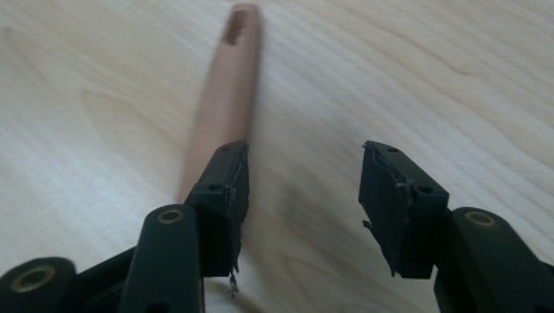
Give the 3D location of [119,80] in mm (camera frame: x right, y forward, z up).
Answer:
(-80, 154, 39)

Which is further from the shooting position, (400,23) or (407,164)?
(400,23)

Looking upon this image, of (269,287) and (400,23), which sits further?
(400,23)

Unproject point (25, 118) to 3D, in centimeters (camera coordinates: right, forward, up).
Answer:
(-12.5, 14.9, 1.9)

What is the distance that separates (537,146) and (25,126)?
251mm

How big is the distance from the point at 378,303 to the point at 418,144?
0.07m

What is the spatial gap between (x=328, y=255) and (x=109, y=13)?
0.553 ft

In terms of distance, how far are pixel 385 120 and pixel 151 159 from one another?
0.12m

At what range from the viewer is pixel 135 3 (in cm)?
16.3

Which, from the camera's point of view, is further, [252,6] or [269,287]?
[252,6]

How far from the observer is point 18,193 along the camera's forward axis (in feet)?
0.46

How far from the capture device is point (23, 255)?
0.14m

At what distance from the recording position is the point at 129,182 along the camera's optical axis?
0.14 metres

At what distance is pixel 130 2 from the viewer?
0.16 m

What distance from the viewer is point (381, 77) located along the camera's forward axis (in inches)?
6.05

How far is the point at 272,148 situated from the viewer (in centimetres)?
14.6

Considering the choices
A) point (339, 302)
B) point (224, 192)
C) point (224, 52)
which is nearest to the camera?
point (224, 192)

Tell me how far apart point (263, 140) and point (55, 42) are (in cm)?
12.3

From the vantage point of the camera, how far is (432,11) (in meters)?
0.16

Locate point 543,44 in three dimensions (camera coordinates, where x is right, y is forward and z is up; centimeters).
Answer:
(14.0, 15.9, 5.9)

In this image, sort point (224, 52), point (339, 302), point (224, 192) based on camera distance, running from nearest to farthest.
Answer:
point (224, 192) → point (339, 302) → point (224, 52)

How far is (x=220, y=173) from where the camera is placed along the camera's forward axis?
80 mm

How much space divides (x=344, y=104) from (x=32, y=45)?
0.17m
